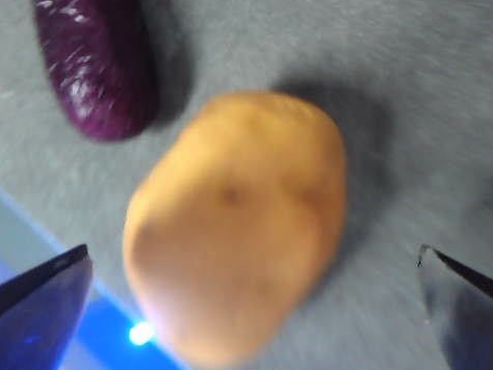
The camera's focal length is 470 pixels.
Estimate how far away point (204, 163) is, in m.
0.13
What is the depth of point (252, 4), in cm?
18.2
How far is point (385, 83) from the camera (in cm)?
16.7
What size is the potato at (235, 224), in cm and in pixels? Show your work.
Actual size ≈ 8.4 cm
Opposite edges: (154, 328), (323, 113)
Size in the image = √((323 − 154)² + (328 − 113)²) = 273 px
